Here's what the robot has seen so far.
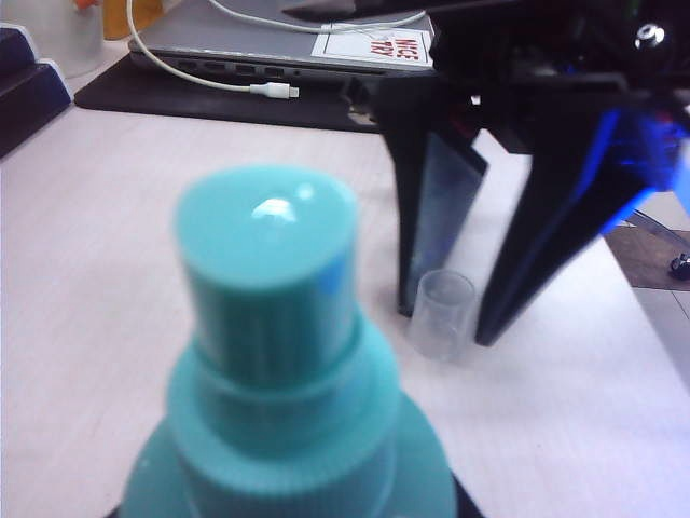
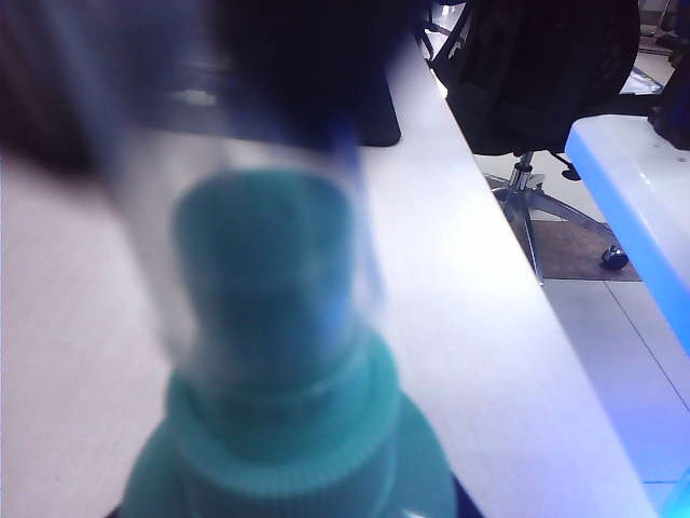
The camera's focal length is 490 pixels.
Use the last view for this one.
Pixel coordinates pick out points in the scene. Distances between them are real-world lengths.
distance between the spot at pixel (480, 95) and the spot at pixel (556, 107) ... 16.5 centimetres
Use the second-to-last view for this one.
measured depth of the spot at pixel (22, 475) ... 13.5 centimetres
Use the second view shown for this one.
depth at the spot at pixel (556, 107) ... 102.8 centimetres
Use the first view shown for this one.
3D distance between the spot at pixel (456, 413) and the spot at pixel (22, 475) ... 12.7 centimetres
